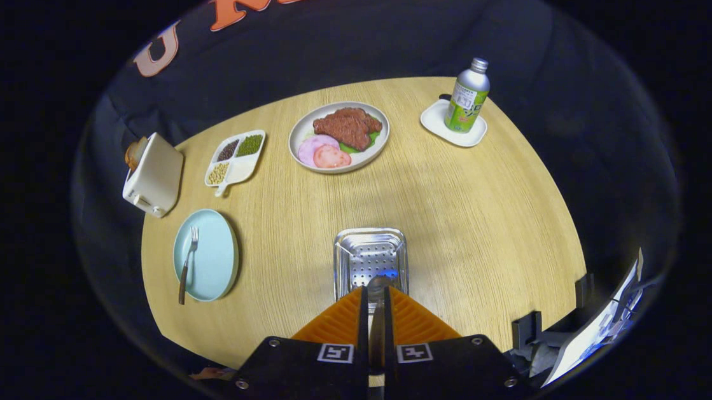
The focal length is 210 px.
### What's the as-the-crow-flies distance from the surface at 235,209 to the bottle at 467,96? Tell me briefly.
Best guess: 482 mm.

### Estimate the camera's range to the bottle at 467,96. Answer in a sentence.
The bottle at 467,96 sits about 271 mm away.

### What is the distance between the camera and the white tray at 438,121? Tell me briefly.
Roughly 378 mm from the viewpoint.

